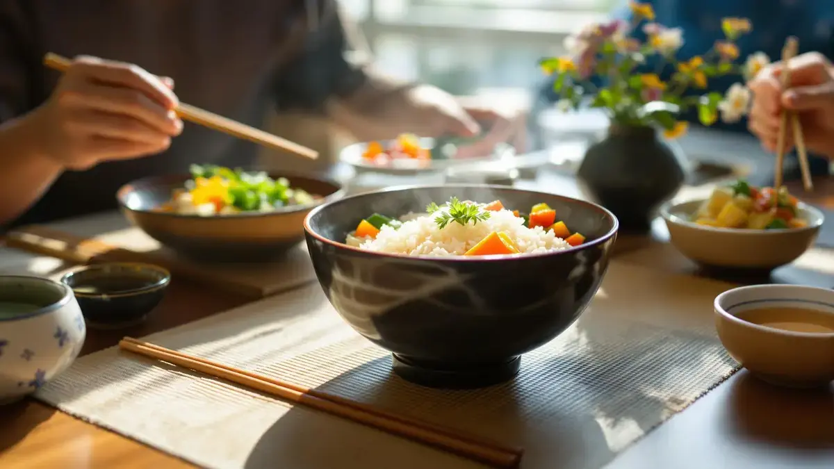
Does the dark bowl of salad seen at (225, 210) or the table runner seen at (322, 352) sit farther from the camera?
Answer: The dark bowl of salad
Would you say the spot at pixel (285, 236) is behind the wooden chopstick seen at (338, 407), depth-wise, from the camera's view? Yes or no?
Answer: Yes
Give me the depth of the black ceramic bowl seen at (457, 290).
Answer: Around 59.3 centimeters
